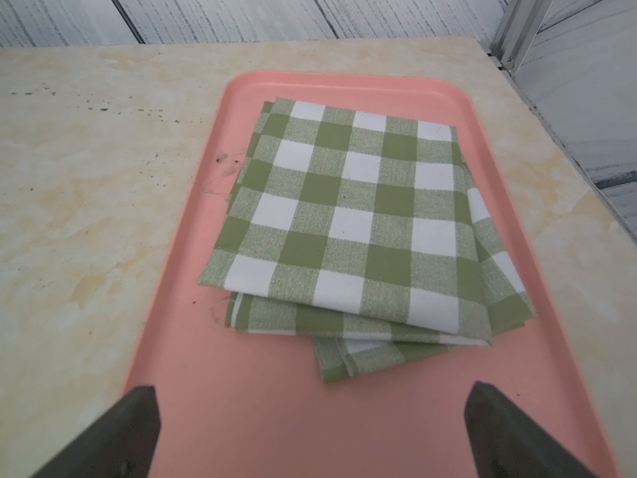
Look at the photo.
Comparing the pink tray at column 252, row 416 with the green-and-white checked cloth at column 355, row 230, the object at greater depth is the green-and-white checked cloth.
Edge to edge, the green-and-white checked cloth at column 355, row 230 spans 16.2 cm.
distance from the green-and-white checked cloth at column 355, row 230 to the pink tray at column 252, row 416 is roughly 10.2 cm
